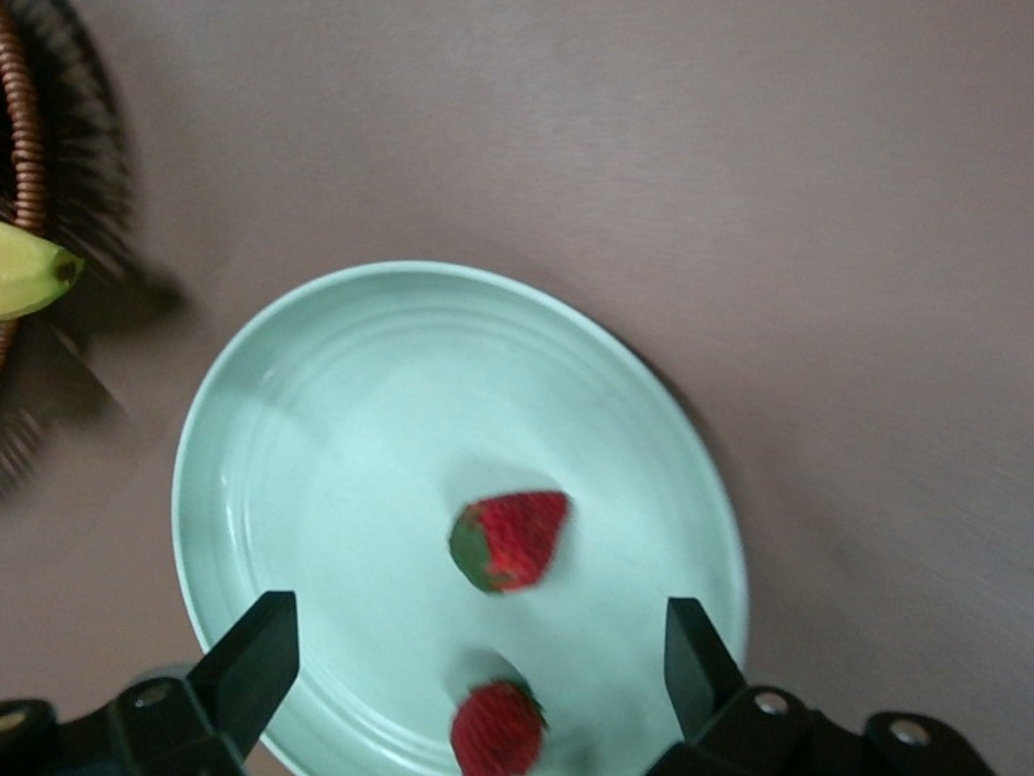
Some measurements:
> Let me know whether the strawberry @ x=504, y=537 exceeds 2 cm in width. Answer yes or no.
Yes
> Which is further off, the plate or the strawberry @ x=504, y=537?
plate
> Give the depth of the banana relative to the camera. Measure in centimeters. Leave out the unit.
19
